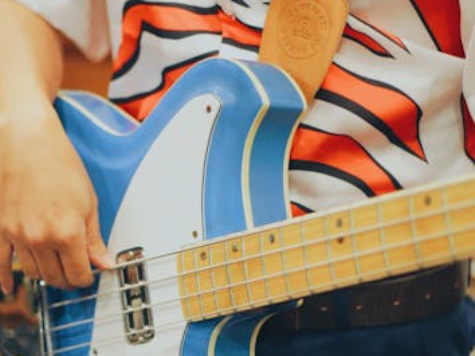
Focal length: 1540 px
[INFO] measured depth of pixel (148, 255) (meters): 1.25
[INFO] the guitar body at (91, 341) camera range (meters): 1.31
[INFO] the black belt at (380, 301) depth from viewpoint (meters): 1.17
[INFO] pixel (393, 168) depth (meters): 1.16
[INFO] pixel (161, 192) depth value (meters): 1.24
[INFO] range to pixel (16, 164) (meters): 1.27
